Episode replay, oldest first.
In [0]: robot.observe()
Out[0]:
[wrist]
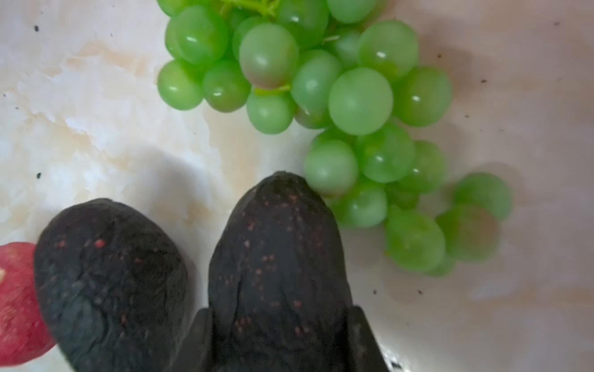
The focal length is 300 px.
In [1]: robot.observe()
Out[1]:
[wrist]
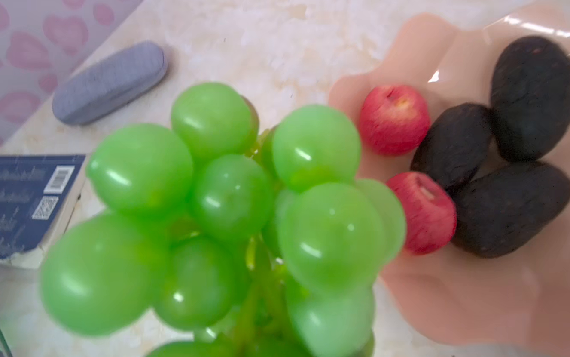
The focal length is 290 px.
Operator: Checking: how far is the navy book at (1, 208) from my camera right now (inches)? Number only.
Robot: 14.6
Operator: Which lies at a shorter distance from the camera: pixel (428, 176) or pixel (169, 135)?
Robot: pixel (169, 135)
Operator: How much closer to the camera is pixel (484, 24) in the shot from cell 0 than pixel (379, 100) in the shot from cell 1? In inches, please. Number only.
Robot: 3.7
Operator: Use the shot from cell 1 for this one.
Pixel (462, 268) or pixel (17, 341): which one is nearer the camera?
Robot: pixel (462, 268)
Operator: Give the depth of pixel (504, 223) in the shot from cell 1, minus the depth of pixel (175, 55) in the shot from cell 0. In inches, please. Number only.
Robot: 3.2
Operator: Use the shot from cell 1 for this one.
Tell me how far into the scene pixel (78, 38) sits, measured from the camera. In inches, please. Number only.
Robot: 20.2
